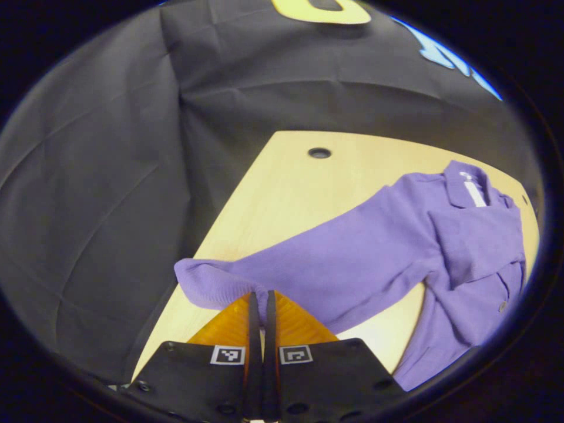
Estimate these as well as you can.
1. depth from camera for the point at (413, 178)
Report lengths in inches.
11.7 in
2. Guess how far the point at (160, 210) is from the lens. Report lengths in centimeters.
66.0 cm
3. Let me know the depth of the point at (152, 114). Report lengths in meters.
0.514 m
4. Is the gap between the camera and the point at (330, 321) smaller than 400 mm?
Yes
